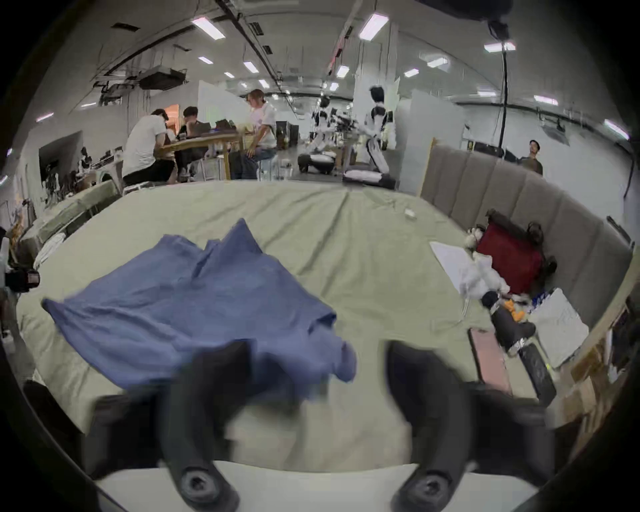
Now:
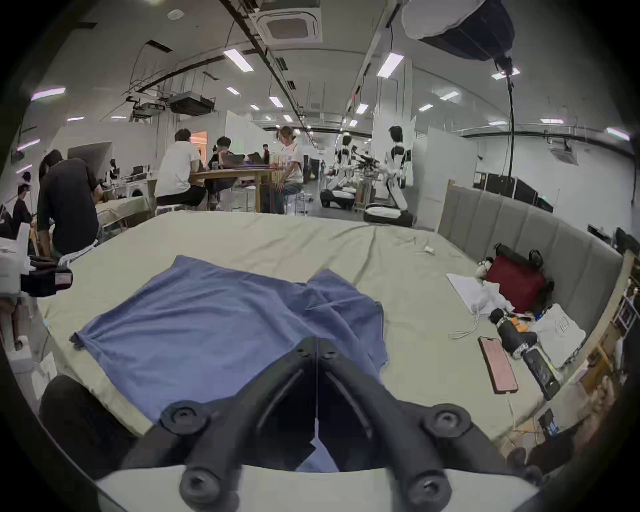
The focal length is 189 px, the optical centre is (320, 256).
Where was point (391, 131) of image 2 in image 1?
[372, 91]
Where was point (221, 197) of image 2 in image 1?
[195, 170]
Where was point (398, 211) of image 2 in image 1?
[379, 174]
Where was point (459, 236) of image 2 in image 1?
[445, 200]
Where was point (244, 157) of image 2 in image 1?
[211, 125]
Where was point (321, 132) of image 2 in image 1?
[300, 97]
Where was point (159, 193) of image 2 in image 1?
[125, 173]
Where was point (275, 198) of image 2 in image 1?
[247, 165]
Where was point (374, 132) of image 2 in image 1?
[356, 95]
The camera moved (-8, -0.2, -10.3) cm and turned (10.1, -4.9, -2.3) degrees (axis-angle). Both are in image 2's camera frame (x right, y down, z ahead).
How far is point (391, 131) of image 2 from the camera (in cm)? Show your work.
In image 1: (372, 91)
Lens distortion: too large to triangulate
Estimated depth ≈ 216.4 cm
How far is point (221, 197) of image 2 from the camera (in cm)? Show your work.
In image 1: (195, 170)
Lens distortion: too large to triangulate
Estimated depth ≈ 287.4 cm
